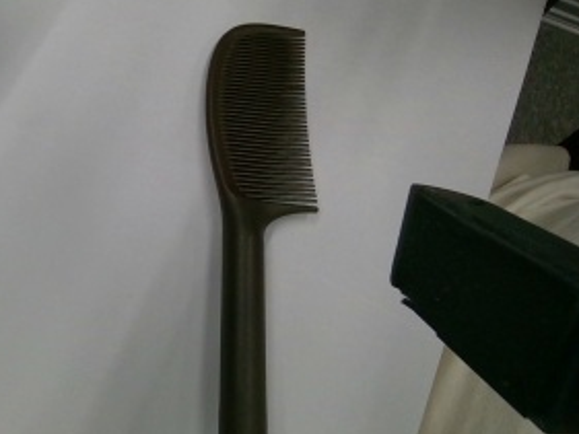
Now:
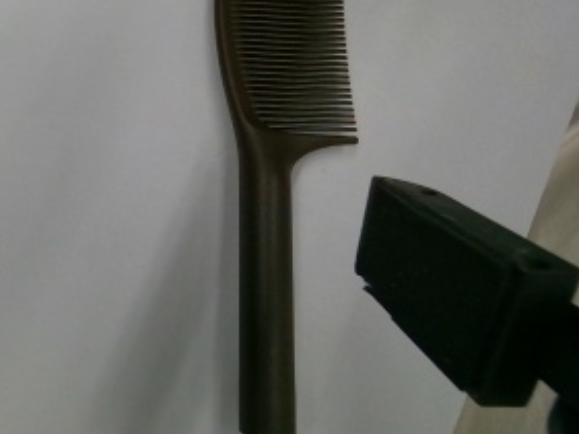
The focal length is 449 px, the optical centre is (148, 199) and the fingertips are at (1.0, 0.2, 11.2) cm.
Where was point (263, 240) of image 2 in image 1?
[240, 288]
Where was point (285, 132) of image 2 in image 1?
[259, 200]
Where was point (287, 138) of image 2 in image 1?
[261, 205]
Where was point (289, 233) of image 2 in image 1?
[262, 284]
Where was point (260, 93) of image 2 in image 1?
[239, 167]
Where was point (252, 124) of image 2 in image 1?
[233, 192]
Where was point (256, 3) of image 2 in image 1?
[237, 90]
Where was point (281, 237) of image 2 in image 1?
[255, 286]
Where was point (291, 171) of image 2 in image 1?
[264, 232]
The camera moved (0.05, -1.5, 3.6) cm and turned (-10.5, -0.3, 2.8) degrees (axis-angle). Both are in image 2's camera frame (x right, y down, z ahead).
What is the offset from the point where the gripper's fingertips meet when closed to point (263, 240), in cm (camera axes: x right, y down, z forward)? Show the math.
In image 1: (240, 288)
Lens distortion: small
Without the rotation = (240, 288) rotated by (10.5, 0.3, -2.8) degrees = (243, 200)
Parallax in y = 200 - 240 = -40 px
Pixels from centre = 200 - 199 = 1 px
Depth = (focal length * move down - pixels from centre * move ahead) / parallax = (449 * (-1.5) - 1 * 3.6) / (-40) = (-673.5 - 3.6) / (-40) = -677.1 / (-40) = 16.9 cm
Right of the camera = (x - centre x) * depth / focal length = (263 - 148) * 16.9 / 449 = 4.3 cm
Down from the camera = (y - centre y) * depth / focal length = (240 - 199) * 16.9 / 449 = 1.5 cm
From the fingertips = (right, down, depth) - fingertips = (4.3, 1.5, 16.9) - (1.0, 0.2, 11.2) = (3.3, 1.3, 5.7) cm
Would closing now pinch that exact spot? no
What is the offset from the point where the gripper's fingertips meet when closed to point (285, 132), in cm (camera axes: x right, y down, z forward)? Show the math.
In image 1: (259, 200)
Lens distortion: small
Without the rotation = (259, 200) rotated by (10.5, 0.3, -2.8) degrees = (261, 111)
Parallax in x = 261 - 285 = -24 px
Pixels from centre = 261 - 148 = 113 px
Depth = (focal length * move right - pixels from centre * move ahead) / parallax = (449 * 0.05 - 113 * 3.6) / (-24) = (22.45 - 406.8) / (-24) = -384.35 / (-24) = 16.0 cm
Right of the camera = (x - centre x) * depth / focal length = (285 - 148) * 16.0 / 449 = 4.9 cm
Down from the camera = (y - centre y) * depth / focal length = (132 - 199) * 16.0 / 449 = -2.4 cm
From the fingertips = (right, down, depth) - fingertips = (4.9, -2.4, 16.0) - (1.0, 0.2, 11.2) = (3.9, -2.6, 4.8) cm
Would closing now pinch that exact spot? no
